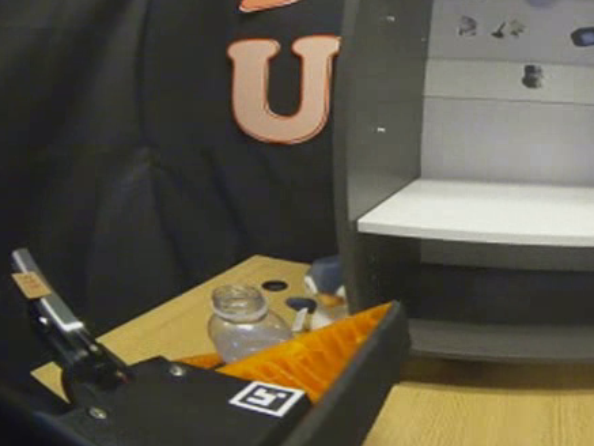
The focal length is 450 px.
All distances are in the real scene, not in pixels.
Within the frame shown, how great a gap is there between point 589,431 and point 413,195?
45.2 centimetres

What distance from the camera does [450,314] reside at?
24.36 inches

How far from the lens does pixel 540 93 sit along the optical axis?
634 mm

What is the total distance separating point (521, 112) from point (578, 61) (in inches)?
5.94

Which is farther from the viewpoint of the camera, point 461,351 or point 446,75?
point 446,75

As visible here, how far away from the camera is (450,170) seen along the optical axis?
0.763 m

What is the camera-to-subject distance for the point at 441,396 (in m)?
0.541

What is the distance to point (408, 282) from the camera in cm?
73.0

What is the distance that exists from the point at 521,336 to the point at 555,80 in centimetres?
50.2

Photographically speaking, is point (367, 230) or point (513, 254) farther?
point (513, 254)

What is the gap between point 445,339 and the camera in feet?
1.815

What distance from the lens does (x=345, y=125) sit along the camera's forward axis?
0.464m

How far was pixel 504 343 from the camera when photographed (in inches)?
20.44

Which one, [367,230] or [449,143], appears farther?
[449,143]

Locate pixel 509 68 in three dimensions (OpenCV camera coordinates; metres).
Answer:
(0.362, -0.312, 0.650)

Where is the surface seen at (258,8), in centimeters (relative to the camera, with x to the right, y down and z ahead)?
(-14.8, -58.7, 100.0)

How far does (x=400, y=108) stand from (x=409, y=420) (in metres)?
0.506

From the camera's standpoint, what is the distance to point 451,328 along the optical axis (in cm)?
57.8

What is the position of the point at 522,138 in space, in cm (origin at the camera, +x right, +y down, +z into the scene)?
(39.6, -16.9, 67.5)

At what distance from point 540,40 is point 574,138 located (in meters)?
0.217

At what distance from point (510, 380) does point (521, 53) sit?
0.628 metres
